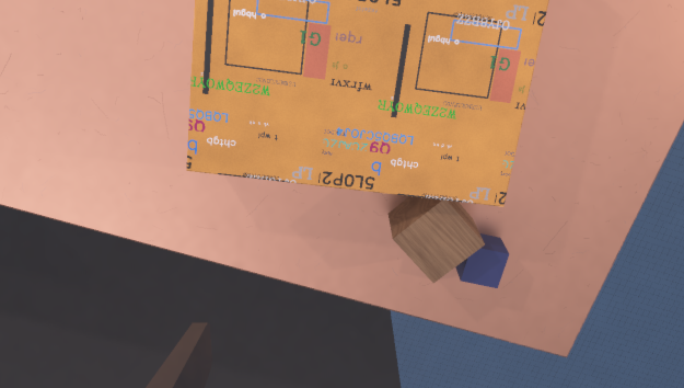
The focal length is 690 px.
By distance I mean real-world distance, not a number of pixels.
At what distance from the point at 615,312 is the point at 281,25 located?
47.44 inches

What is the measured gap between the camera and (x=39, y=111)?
1.533ft

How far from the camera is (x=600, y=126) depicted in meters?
0.473

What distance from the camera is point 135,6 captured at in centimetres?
44.3

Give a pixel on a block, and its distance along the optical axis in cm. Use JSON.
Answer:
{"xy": [435, 234], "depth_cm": 45.3}

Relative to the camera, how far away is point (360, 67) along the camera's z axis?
1.310ft

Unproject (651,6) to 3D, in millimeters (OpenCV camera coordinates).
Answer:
(203, -123, 444)

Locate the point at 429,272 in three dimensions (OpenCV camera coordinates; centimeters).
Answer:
(5.9, 5.2, 46.3)

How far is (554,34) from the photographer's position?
1.477ft

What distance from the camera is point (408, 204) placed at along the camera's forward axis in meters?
0.480

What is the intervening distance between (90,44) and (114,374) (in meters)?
0.530

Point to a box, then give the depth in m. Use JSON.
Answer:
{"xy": [367, 55], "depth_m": 0.397}

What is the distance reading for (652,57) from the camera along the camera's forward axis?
456 millimetres

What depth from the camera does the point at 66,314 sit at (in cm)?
94.0

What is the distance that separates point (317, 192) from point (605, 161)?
205 millimetres

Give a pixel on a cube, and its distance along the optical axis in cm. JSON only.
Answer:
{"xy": [485, 263], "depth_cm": 47.9}
